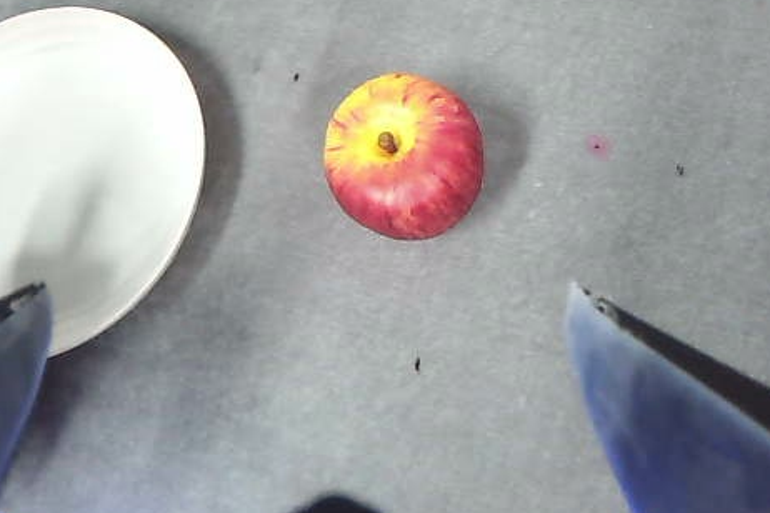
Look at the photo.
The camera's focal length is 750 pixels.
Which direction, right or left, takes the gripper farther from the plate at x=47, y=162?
Right.

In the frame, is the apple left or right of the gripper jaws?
Right.

